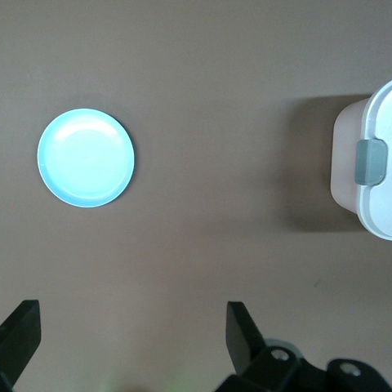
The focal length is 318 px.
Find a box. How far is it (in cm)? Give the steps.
Location: (379, 163)
Edges: (370, 97), (370, 232)
Size in pixels = 232 − 97 = 135 px
True size ≈ 19.4 cm
Distance = focal length × true size ÷ size in pixels = 318 × 19.4 ÷ 135 = 45.7 cm
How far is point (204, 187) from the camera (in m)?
0.610
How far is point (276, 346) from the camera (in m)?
0.111
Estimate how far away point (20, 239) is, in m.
0.646
